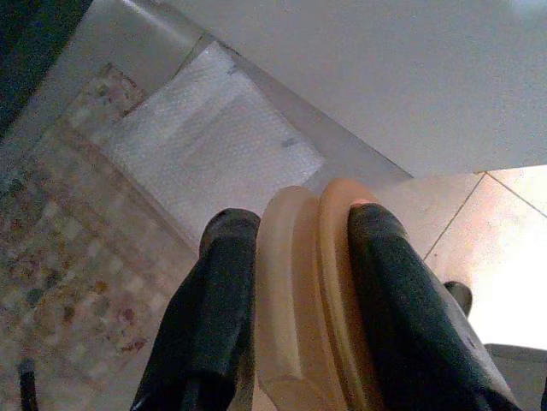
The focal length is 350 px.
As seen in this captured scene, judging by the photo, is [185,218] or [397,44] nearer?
[397,44]

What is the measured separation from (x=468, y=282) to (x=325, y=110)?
42.7 centimetres

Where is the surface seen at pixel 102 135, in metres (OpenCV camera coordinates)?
(-0.332, -0.131, 0.643)

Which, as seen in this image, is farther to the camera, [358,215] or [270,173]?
[270,173]

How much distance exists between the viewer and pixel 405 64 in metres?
0.333

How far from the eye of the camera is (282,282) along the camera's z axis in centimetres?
6.9

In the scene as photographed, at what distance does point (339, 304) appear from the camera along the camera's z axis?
66 millimetres

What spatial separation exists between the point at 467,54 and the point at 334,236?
0.867 ft

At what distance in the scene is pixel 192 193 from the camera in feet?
2.103

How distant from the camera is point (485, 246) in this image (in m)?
0.670

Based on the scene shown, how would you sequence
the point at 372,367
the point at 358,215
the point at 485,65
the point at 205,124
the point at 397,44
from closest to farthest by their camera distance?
1. the point at 372,367
2. the point at 358,215
3. the point at 485,65
4. the point at 397,44
5. the point at 205,124

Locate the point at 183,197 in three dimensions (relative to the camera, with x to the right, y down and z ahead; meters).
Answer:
(-0.178, -0.016, 0.641)

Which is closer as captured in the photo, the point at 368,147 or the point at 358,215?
the point at 358,215

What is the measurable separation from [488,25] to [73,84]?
67.8 cm

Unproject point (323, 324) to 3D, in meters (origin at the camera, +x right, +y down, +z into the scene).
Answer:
(0.008, 0.022, 0.065)

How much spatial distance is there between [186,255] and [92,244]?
0.179 meters

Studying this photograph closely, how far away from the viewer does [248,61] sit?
623mm

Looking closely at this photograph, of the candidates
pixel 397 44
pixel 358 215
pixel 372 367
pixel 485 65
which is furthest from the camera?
pixel 397 44

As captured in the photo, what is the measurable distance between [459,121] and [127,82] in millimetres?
568

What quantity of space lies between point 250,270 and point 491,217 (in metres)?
0.731

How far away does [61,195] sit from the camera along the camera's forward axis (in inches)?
25.33

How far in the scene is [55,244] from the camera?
25.35 inches

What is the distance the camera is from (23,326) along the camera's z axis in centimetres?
64.4
